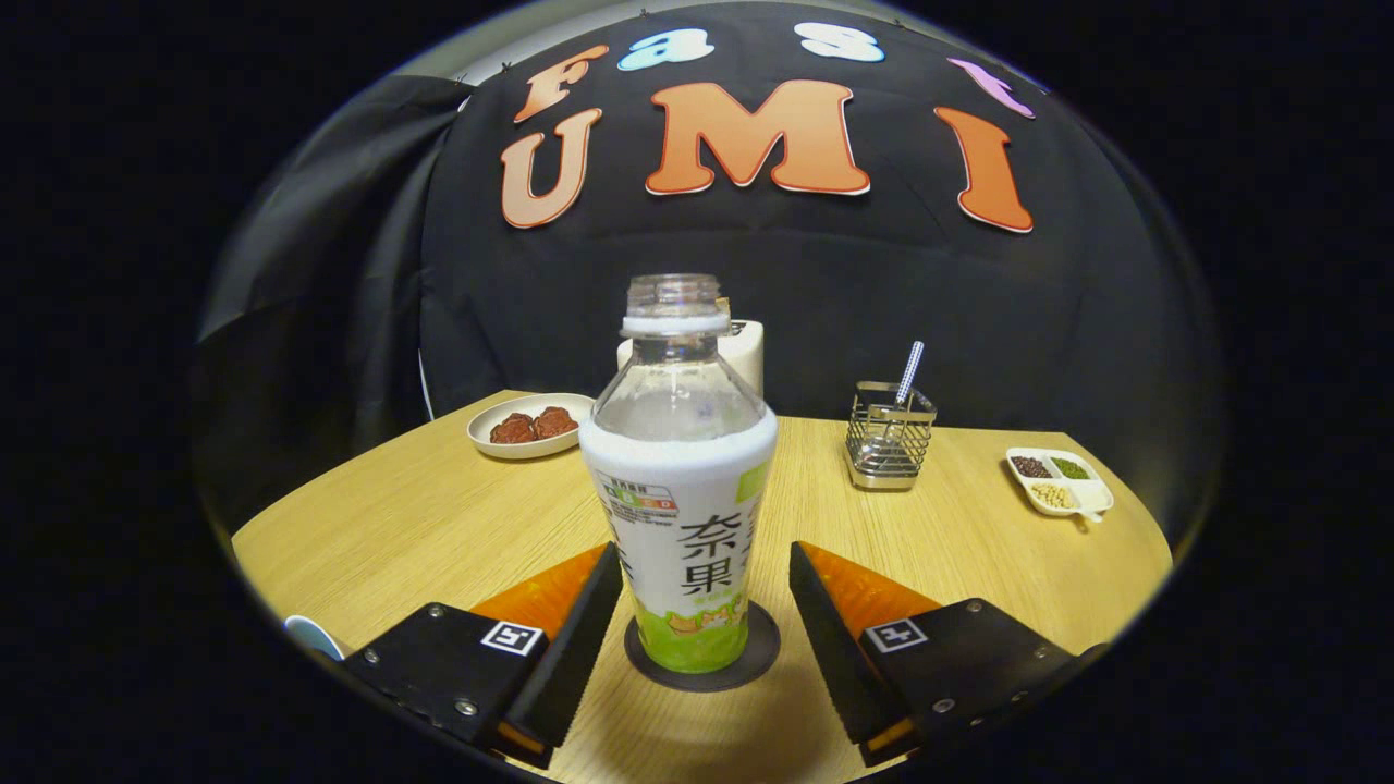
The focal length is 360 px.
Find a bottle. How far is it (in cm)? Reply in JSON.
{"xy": [680, 431], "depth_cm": 8.4}
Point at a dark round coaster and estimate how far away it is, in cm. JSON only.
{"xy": [757, 651], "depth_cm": 14.5}
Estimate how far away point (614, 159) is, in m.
0.457
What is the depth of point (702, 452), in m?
0.081
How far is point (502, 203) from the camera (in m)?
0.562
